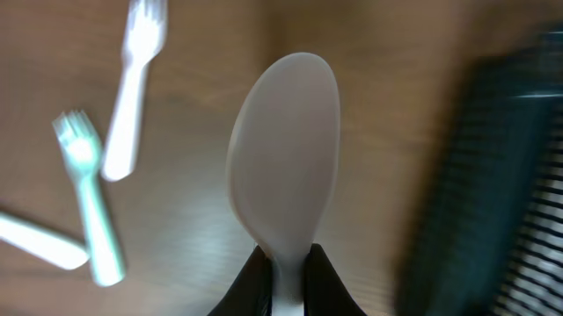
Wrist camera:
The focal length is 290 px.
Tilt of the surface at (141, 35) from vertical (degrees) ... 89°
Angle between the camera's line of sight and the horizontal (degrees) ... 83°
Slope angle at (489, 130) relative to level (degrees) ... 7°
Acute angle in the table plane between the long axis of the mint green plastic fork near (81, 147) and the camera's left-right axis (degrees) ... 79°
